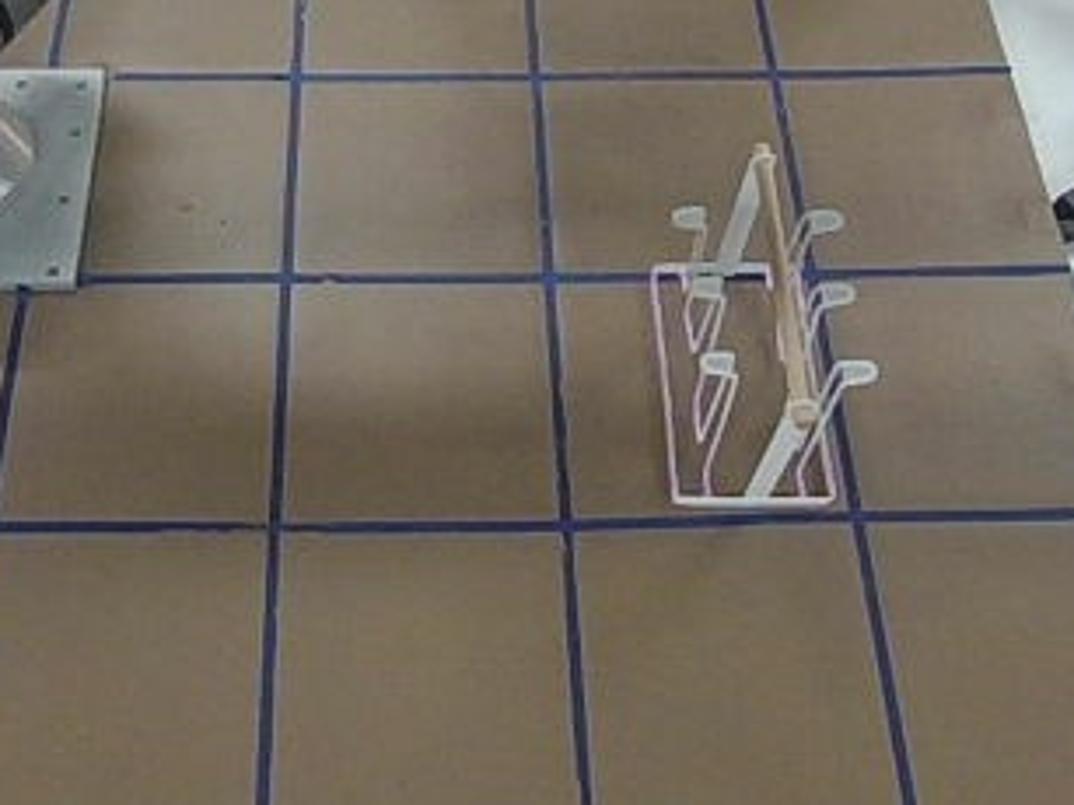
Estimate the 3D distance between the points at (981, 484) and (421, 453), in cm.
46.7
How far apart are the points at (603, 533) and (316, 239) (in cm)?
38.0
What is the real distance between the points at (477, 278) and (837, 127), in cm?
39.6
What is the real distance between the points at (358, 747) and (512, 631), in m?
0.149
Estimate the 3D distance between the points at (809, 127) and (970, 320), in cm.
24.5
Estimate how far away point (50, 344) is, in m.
1.150
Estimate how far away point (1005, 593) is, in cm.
102.9
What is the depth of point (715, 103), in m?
1.280
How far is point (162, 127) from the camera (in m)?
1.270
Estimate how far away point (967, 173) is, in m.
1.233
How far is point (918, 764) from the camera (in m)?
0.964
